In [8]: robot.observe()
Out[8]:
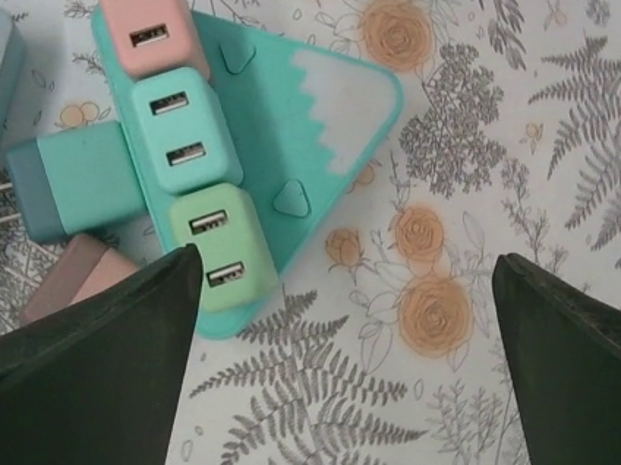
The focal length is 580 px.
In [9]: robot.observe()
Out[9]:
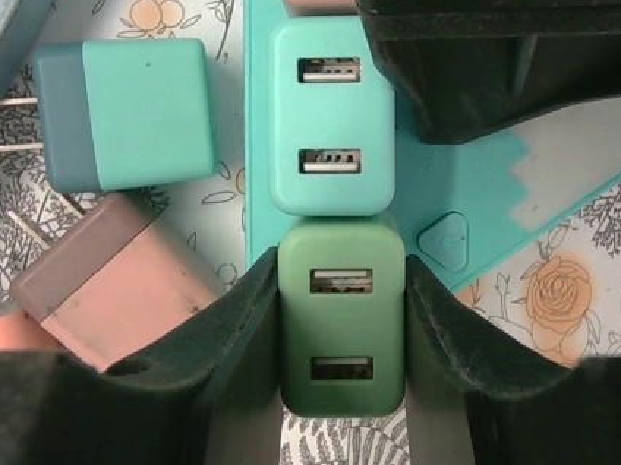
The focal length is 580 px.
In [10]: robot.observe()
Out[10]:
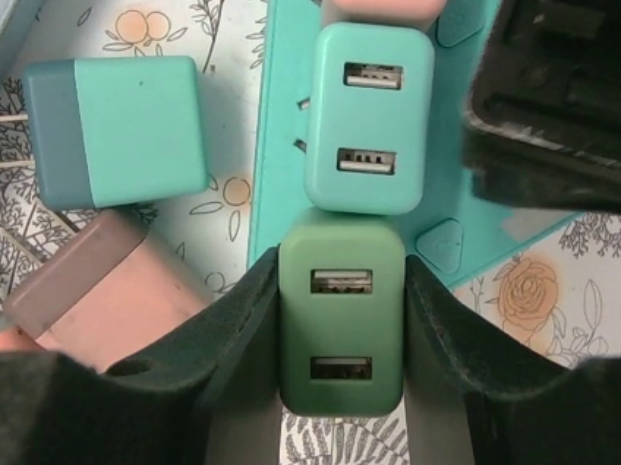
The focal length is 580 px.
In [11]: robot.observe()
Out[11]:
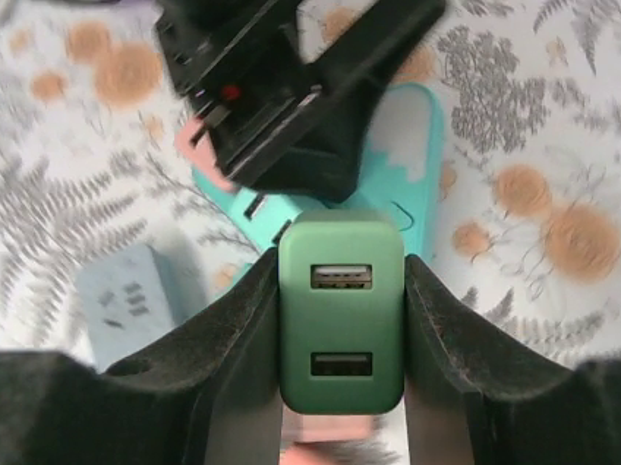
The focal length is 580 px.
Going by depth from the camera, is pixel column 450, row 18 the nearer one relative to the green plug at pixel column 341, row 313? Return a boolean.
False
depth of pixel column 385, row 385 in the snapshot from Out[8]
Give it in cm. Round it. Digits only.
28
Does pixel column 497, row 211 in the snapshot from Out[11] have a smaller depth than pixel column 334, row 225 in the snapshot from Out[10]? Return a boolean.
False
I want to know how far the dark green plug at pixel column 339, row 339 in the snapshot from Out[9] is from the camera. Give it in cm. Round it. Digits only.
12
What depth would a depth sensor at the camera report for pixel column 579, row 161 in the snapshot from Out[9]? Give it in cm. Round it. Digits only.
15
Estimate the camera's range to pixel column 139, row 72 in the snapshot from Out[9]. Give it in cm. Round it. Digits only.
16
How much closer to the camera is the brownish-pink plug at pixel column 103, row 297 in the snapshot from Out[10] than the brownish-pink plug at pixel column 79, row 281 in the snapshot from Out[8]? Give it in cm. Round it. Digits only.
6
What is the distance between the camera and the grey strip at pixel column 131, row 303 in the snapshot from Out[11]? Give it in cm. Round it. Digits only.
31
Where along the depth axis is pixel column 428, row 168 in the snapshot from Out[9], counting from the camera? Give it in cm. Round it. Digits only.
15
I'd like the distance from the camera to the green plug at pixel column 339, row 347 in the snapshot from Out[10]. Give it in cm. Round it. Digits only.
11
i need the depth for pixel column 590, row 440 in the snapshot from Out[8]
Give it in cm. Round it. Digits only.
9
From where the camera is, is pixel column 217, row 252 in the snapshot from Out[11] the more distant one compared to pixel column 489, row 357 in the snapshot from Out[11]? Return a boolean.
True
